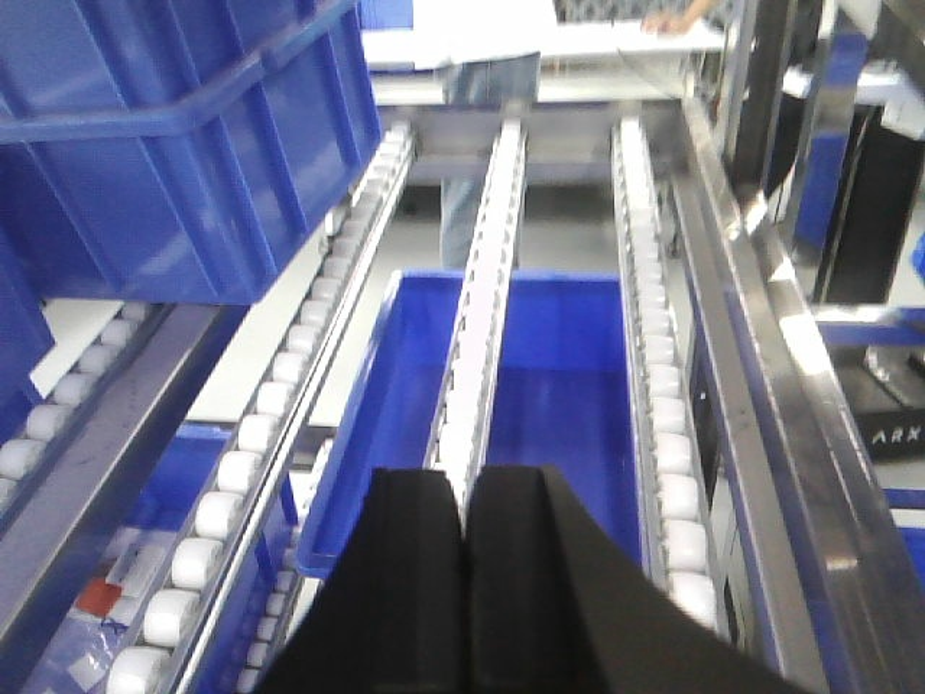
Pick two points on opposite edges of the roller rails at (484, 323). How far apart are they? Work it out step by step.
Actual span ~ 4.3 cm
Edge pixels: (455, 317), (503, 327)
Span in the image = sqrt((503 - 455)**2 + (327 - 317)**2) = 49 px
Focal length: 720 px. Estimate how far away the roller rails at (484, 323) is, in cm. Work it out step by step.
Distance from the camera = focal length * actual span / span in the image = 720 * 4.3 / 49 = 63.2 cm
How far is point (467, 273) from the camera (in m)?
0.68
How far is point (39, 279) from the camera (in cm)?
60.2
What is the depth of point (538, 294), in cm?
102.6
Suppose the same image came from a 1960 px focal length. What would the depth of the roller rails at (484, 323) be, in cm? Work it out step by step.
Distance from the camera = focal length * actual span / span in the image = 1960 * 4.3 / 49 = 172.0 cm
